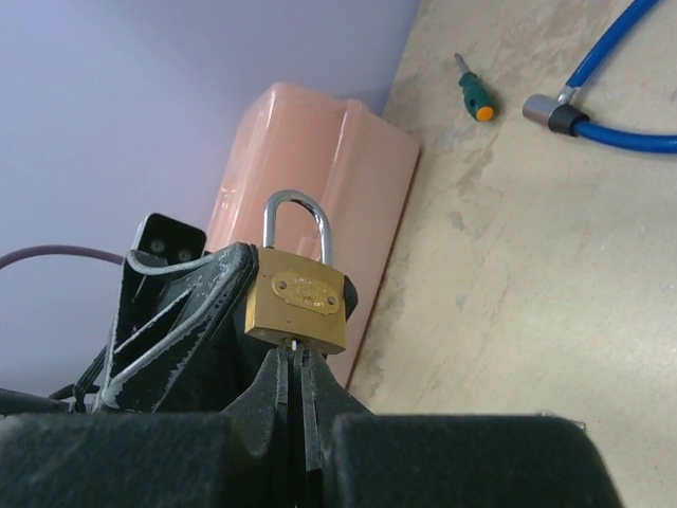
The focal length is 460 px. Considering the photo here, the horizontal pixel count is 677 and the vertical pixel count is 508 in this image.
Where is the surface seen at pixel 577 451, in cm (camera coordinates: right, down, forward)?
(1.7, 1.4, 3.3)

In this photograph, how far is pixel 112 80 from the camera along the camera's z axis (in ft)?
2.096

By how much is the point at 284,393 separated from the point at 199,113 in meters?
0.674

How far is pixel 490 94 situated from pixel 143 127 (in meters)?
0.479

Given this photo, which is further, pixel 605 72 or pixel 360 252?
pixel 360 252

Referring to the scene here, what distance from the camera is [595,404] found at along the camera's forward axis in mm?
319

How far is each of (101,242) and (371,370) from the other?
0.441m

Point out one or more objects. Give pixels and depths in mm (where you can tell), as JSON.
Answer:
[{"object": "key", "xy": [294, 343]}, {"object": "padlock", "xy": [297, 302], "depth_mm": 155}]

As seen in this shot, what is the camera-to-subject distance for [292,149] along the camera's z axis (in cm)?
53.6

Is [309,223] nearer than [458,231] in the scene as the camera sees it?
No

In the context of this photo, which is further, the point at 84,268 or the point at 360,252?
the point at 84,268

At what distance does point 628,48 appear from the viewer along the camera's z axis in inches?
14.86

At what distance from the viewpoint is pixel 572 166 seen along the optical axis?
393 mm

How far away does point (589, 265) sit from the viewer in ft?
1.160

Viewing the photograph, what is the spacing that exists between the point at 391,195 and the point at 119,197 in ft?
1.323

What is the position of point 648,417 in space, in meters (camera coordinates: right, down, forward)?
(0.187, 0.099, 0.289)

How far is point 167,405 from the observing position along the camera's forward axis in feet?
0.583

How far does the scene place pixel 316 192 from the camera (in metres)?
0.550
